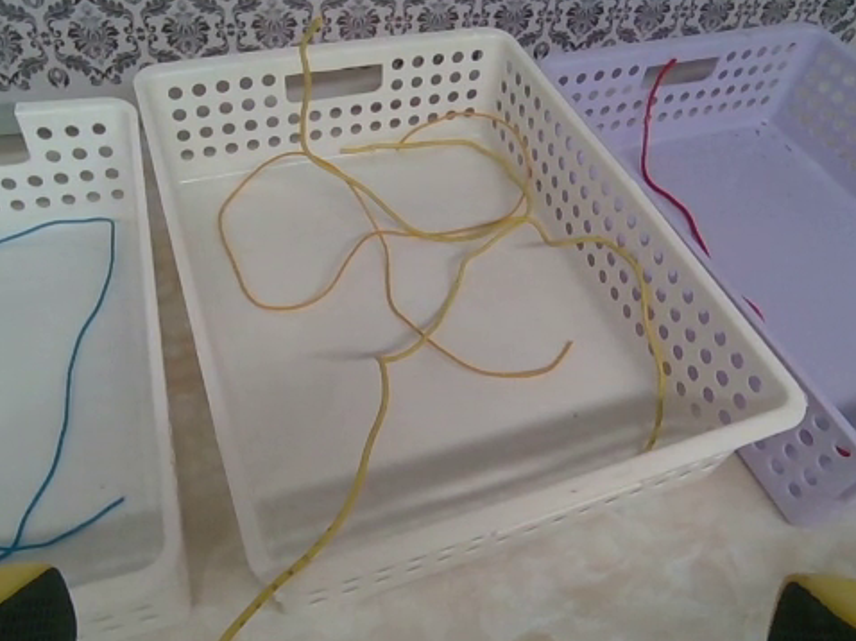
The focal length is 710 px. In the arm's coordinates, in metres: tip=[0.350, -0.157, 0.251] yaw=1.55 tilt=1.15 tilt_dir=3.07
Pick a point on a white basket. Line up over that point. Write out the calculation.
White basket: pixel (484, 459)
Going straight down, the gripper lands: below the picture
Error right in the picture ≈ 0.063 m
Error up in the picture ≈ 0.160 m
Picture right, in the arm's axes = (cos(yaw), sin(yaw)) = (cos(1.55), sin(1.55)) = (0.021, 1.000)
Picture up, in the arm's axes = (-sin(yaw), cos(yaw)) = (-1.000, 0.021)
Move = error right × picture right + error up × picture up = 0.063 × (0.021, 1.000) + 0.160 × (-1.000, 0.021) = (-0.159, 0.066) m
Goal = tip + move = (0.350, -0.157) + (-0.159, 0.066) = (0.191, -0.091) m
Length of the move = √((-0.159)² + 0.066²) = 0.172 m
Already lined up (within 0.02 m)? 0.172 ≥ 0.02, so no
